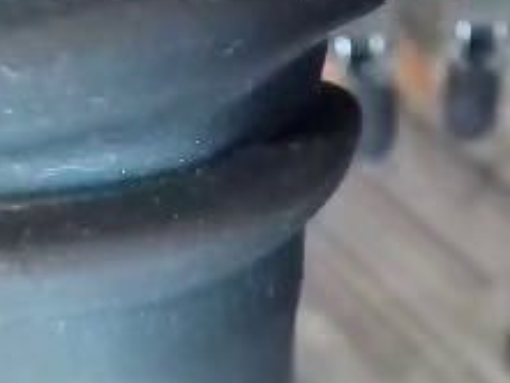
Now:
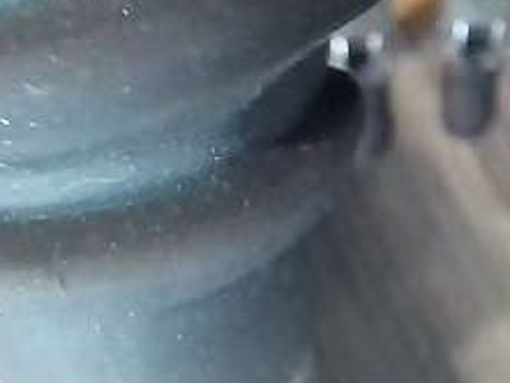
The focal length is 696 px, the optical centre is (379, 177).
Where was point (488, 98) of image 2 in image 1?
on the gripper
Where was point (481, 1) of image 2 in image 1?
on the gripper
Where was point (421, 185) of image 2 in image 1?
out of view
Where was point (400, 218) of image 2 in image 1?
out of view
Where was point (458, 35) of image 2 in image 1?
on the gripper
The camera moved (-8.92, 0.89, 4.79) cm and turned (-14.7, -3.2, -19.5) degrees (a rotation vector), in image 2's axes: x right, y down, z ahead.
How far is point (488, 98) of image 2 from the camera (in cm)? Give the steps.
In image 1: it moves with the camera, so can't triangulate
Depth ≈ 19.0 cm
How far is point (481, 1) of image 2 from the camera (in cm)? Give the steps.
In image 1: it moves with the camera, so can't triangulate
Depth ≈ 15.0 cm
